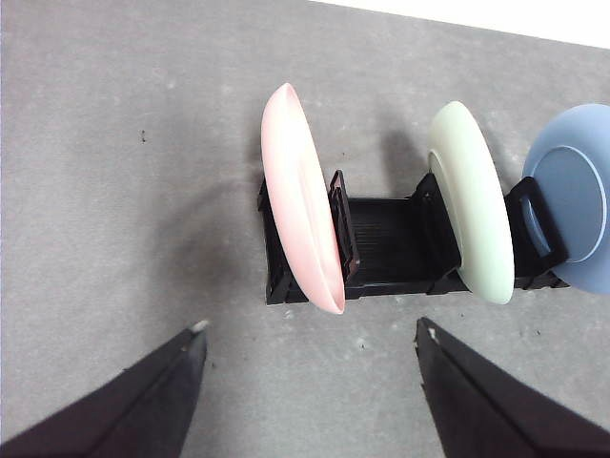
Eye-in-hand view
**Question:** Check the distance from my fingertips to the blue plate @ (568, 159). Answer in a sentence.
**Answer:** Right now, the blue plate @ (568, 159) is 42.2 centimeters from the gripper tips.

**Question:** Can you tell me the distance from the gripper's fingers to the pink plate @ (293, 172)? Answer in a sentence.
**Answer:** The distance separating the pink plate @ (293, 172) from the fingertips is 17.9 centimeters.

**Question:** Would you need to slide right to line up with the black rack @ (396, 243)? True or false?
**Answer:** true

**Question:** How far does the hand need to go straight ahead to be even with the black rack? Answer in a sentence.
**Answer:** Moving straight along its axis, the tool tip reaches the level of the black rack after 35.1 centimeters.

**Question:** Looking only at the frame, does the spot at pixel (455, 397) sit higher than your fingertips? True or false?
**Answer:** False.

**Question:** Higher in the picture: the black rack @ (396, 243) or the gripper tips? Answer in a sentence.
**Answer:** The black rack @ (396, 243) is higher in the picture.

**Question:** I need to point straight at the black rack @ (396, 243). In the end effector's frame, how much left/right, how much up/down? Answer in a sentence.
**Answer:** In the gripper's frame, pointing the fingers straight at the black rack @ (396, 243) calls for a shift of 9.5 centimeters right and 11.6 centimeters down.

